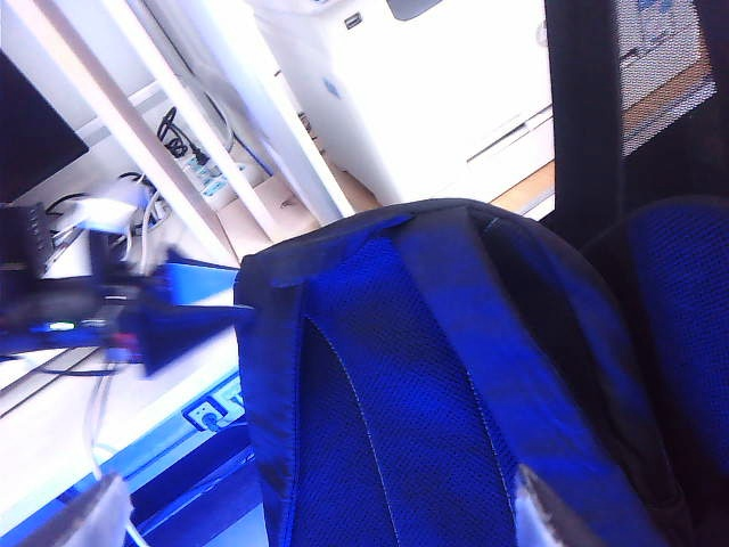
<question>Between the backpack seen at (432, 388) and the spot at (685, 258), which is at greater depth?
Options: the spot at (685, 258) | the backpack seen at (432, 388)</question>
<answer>the backpack seen at (432, 388)</answer>
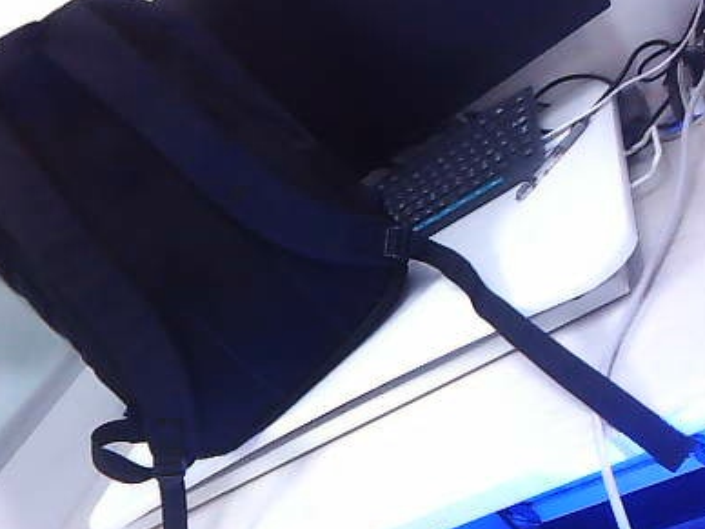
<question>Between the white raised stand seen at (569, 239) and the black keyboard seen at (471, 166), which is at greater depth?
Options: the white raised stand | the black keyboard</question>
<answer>the black keyboard</answer>
